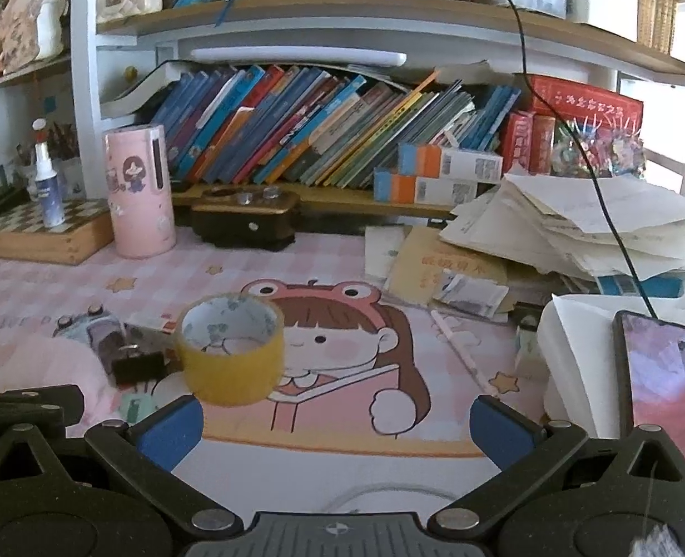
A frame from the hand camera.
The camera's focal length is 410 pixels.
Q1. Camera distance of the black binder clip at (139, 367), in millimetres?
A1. Roughly 284 millimetres from the viewpoint.

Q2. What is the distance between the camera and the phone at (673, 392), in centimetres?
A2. It's 17.7 centimetres away.

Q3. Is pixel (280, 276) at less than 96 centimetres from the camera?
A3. yes

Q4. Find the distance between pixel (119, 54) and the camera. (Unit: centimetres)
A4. The camera is 59.1 centimetres from pixel (119, 54).

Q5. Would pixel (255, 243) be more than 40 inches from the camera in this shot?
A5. no

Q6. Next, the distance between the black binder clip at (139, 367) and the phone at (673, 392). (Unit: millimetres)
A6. roughly 362 millimetres

